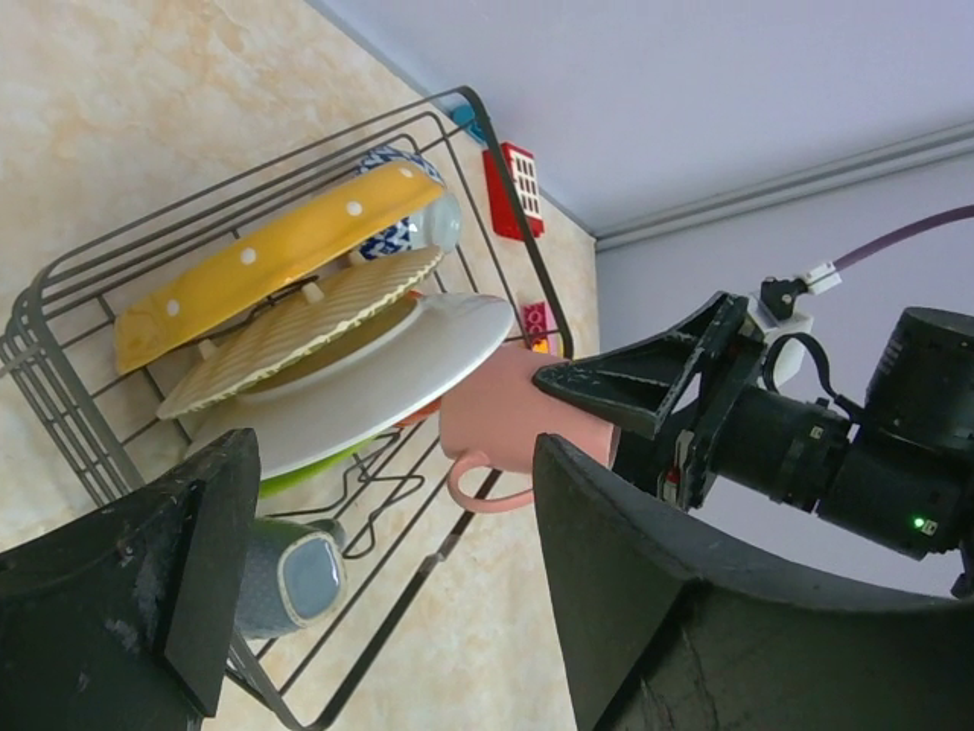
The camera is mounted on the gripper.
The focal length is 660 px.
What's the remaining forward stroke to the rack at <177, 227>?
26.4 centimetres
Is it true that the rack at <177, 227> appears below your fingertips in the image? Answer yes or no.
No
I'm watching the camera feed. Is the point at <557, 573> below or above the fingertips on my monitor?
Below
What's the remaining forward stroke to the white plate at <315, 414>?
9.0 centimetres
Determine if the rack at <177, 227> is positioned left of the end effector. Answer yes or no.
Yes
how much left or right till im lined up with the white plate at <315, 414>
3.3 centimetres to the left
